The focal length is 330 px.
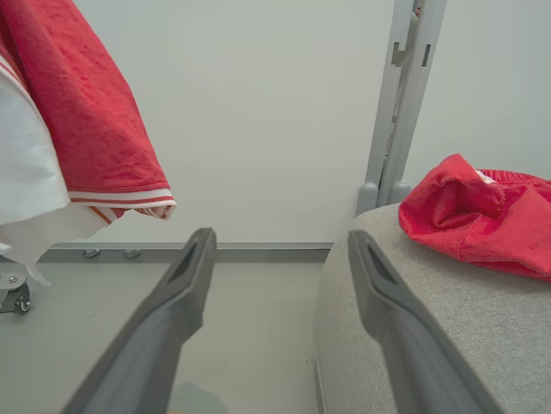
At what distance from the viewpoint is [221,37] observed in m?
0.622

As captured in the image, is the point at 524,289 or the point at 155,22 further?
the point at 155,22

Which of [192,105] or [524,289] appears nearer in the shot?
[524,289]

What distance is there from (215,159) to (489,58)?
0.548m

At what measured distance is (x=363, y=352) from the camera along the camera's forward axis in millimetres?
296

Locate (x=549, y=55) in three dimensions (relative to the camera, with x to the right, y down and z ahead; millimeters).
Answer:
(494, -273, 628)

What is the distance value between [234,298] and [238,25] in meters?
0.528

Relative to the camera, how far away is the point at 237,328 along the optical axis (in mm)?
663

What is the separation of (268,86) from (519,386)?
23.30 inches

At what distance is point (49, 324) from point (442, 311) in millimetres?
755

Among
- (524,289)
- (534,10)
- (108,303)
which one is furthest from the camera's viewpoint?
(108,303)

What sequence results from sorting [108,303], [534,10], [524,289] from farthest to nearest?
[108,303], [534,10], [524,289]

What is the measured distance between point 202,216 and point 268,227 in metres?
0.155

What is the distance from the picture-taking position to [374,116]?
694mm

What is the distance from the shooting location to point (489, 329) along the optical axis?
0.823 feet

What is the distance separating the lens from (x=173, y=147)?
2.349 ft

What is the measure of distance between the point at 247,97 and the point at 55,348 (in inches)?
24.16

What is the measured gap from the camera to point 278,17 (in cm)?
61.0

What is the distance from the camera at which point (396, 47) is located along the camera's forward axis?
644 millimetres

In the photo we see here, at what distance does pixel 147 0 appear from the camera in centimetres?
58.9

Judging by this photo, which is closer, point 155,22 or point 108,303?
point 155,22

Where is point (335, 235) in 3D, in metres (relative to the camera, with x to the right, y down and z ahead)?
(0.141, 0.067, 0.808)

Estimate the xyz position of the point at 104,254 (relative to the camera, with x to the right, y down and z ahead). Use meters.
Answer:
(-0.458, 0.127, 0.895)
